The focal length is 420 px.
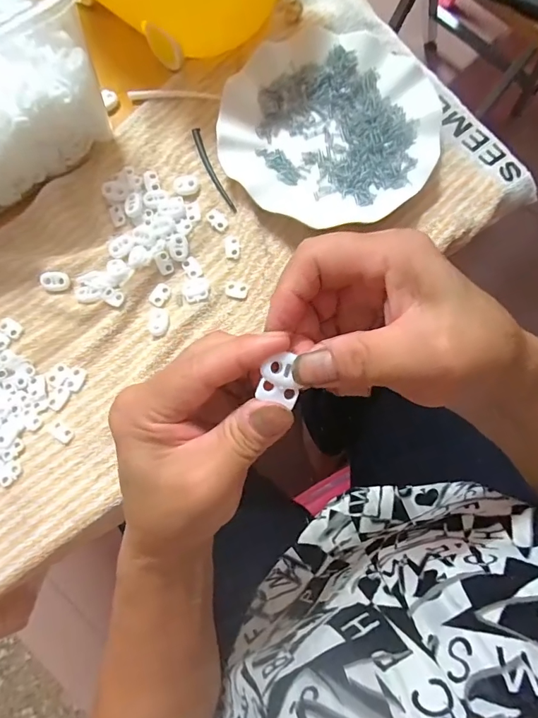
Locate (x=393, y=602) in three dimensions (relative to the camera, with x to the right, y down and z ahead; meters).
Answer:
(0.069, 0.135, 0.235)

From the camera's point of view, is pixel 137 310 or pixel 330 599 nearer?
pixel 330 599

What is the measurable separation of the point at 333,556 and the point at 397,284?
0.848 feet

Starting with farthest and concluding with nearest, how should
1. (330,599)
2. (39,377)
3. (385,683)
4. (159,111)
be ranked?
1. (159,111)
2. (39,377)
3. (330,599)
4. (385,683)

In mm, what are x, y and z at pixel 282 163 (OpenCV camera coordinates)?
(11, -170, 370)

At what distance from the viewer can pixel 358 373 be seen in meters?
0.172

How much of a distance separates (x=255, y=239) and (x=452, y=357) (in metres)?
0.237

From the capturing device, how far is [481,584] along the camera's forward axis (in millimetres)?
208

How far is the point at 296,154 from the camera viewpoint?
0.375 meters

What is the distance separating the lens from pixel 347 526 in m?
0.367

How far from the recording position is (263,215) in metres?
0.359

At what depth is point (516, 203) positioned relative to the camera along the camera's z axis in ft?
1.245

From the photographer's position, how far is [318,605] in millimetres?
294

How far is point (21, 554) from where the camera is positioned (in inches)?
12.46

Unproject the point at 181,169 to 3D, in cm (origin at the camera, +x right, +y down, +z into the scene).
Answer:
(-7.7, -16.7, 37.4)

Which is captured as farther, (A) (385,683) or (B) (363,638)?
(B) (363,638)

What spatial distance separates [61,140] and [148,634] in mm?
352

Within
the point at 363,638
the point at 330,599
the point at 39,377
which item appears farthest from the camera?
the point at 39,377

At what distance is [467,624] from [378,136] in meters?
0.362

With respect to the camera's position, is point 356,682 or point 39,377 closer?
point 356,682

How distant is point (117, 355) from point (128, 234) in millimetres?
104

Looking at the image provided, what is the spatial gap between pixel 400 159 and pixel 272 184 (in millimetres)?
111

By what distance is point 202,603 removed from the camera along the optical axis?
0.789 feet
